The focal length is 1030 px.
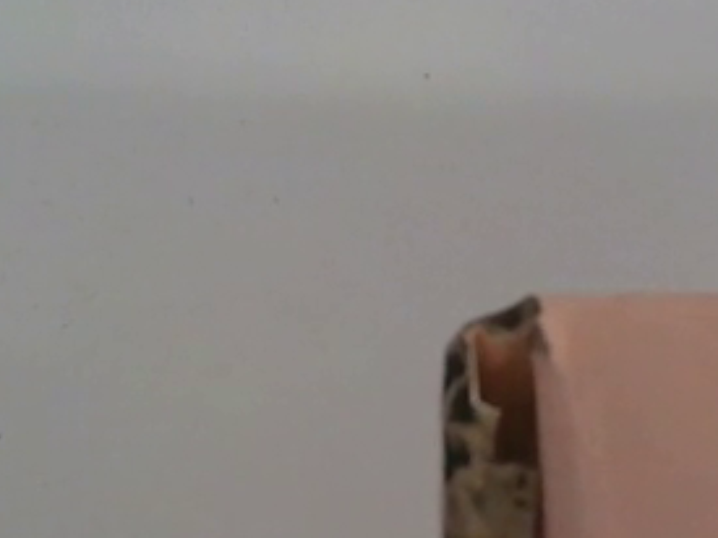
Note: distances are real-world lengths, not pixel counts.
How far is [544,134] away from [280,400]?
123mm

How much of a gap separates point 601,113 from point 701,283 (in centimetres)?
6.0

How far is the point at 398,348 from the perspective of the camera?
234 mm

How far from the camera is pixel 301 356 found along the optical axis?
0.732 ft

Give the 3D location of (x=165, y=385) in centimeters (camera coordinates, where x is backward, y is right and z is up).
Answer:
(-20.8, -3.8, -2.4)

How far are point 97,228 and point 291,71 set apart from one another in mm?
73

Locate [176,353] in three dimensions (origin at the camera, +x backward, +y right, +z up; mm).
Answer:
(-212, -37, -18)

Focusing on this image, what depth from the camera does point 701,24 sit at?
358 mm

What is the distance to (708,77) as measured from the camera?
0.343 meters

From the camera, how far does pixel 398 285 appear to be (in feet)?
0.799

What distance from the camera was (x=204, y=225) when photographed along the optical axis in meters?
0.233

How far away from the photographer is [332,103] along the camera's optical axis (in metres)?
0.269

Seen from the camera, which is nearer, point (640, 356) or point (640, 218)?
point (640, 356)

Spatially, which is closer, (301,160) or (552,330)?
(552,330)

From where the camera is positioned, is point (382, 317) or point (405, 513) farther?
point (382, 317)

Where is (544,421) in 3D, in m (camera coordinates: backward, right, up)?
(-0.059, 0.011, -0.009)

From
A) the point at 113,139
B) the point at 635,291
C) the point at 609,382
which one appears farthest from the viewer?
the point at 635,291

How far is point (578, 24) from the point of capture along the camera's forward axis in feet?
1.079

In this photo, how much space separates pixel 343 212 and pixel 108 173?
54 mm

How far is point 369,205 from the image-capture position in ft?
0.835

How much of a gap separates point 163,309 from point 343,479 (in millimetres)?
51

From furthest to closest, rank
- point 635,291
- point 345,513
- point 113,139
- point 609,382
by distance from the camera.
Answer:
point 635,291, point 113,139, point 345,513, point 609,382

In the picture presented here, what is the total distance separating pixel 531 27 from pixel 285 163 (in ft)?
0.354
